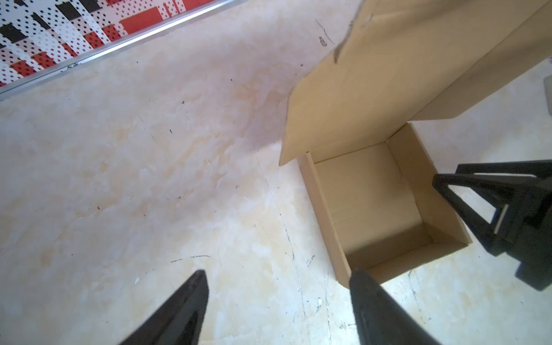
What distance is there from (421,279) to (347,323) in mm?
113

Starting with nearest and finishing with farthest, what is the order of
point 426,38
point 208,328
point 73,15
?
point 426,38 → point 208,328 → point 73,15

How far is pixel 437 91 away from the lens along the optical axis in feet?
0.639

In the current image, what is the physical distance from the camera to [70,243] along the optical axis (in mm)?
239

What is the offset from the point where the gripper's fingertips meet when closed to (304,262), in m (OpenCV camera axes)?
(0.033, 0.060, 0.157)

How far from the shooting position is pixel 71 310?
8.70 inches

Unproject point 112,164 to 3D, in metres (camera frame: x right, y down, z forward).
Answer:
(-0.232, -0.007, 0.269)

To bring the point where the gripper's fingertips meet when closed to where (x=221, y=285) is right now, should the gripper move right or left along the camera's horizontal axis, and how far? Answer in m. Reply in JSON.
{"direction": "left", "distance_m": 0.071}

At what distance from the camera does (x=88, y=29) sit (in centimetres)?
32.6

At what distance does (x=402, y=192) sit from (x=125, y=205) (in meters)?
0.385

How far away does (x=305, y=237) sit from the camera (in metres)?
0.260

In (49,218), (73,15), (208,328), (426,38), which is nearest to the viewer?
(426,38)

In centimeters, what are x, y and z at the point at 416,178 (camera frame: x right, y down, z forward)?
(19.0, 1.1, 27.2)

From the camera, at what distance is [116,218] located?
251mm

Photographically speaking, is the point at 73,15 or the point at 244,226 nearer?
the point at 244,226

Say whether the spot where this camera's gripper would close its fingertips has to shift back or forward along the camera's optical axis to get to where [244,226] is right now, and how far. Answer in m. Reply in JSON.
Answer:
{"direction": "forward", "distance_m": 0.164}

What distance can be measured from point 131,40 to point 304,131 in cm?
36.7

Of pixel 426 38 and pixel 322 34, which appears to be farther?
pixel 322 34

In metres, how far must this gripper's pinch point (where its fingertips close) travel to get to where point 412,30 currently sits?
0.136

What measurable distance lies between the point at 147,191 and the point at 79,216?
8.3cm

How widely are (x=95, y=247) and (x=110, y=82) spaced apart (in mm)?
230

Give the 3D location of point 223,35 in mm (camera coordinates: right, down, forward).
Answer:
(-100, -222, 343)

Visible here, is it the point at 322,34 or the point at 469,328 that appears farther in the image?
the point at 322,34

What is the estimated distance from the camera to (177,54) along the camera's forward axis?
32.5 centimetres

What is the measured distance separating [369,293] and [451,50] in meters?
0.156

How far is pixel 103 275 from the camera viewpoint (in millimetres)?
233

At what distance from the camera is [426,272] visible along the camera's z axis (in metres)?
0.258
